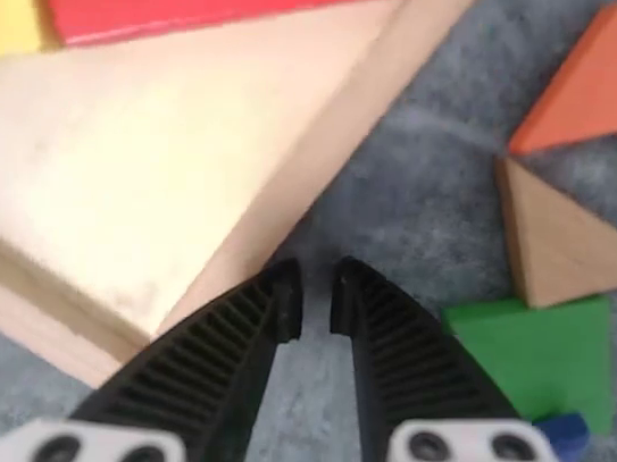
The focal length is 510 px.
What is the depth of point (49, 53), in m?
0.12
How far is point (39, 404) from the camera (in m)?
0.13
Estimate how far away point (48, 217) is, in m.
0.13
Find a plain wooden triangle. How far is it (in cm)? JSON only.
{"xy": [564, 242], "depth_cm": 11.7}
